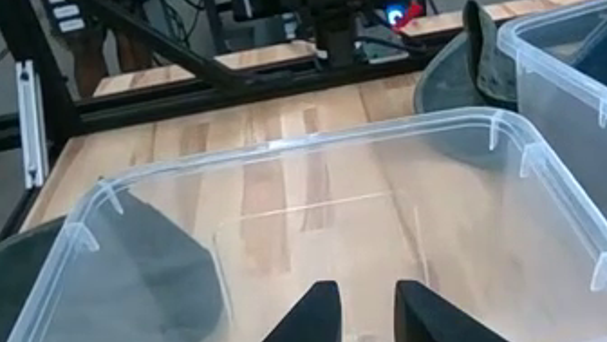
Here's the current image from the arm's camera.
the spot at <434, 51> depth estimate (millimetres) = 748
greater camera distance (the spot at <20, 31>, the spot at <143, 297>) = spot at <20, 31>
distance the spot at <224, 210> to the spot at <38, 234> (millimetres) = 229
more remote of the spot at <224, 210> and the spot at <38, 234> = spot at <38, 234>
